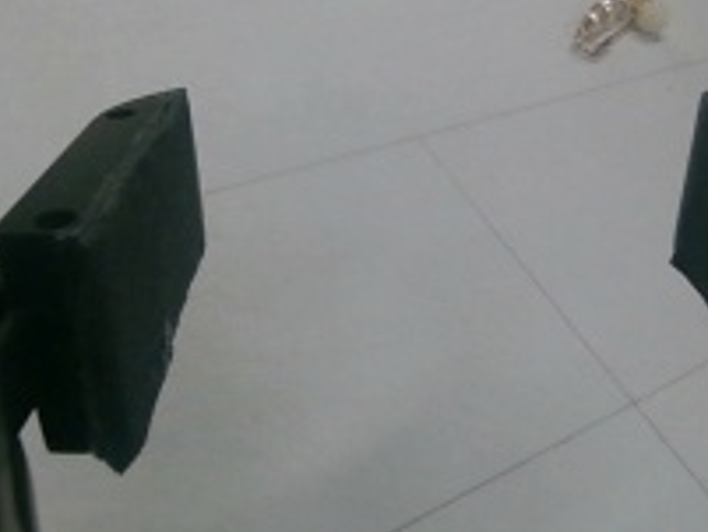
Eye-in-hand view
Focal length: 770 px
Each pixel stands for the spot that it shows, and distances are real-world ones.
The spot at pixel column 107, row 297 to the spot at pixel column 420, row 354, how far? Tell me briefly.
Roughly 10.0 centimetres in a straight line.
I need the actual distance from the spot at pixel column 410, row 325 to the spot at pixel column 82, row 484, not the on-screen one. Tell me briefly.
Just about 7.4 centimetres.
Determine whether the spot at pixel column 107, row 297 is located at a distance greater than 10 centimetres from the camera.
No.
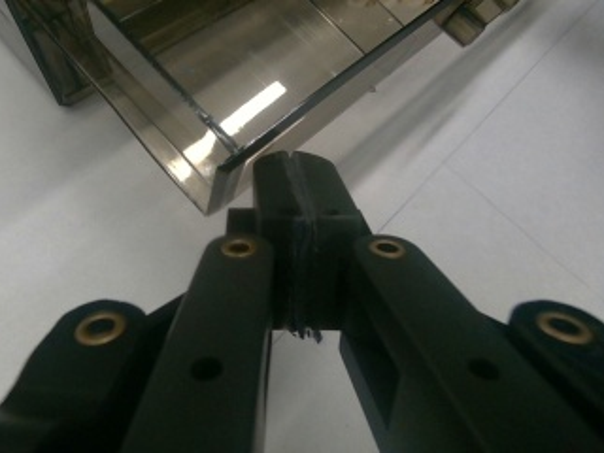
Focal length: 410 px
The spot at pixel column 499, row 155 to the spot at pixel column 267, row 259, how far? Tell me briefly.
Roughly 14.1 centimetres in a straight line.
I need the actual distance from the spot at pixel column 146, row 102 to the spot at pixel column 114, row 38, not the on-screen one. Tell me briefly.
Just about 1.8 centimetres.
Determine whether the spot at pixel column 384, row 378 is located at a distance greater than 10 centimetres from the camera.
No.
